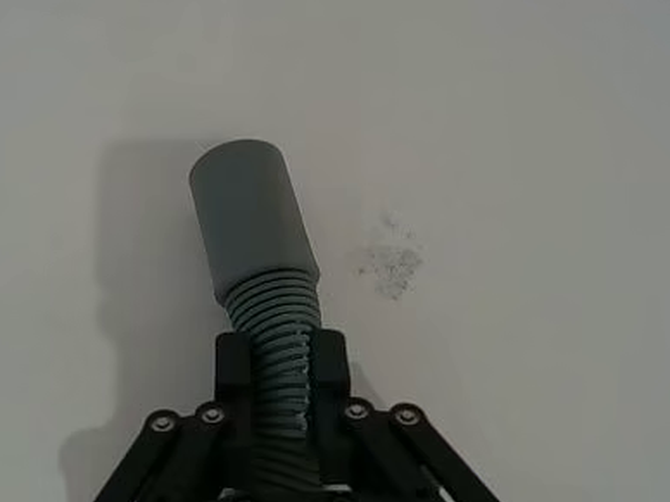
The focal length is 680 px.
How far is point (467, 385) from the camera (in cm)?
20.4
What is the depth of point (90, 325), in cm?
20.9
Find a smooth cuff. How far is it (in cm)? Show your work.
Pixel: (251, 218)
Edge pixels: (201, 230), (296, 203)
Span in the image = √((296 − 201)² + (230 − 203)²) = 99 px
Physical span ≈ 2.7 cm
Distance = focal length × physical span ÷ span in the image = 680 × 2.7 ÷ 99 = 18.5 cm
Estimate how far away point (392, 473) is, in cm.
13.9
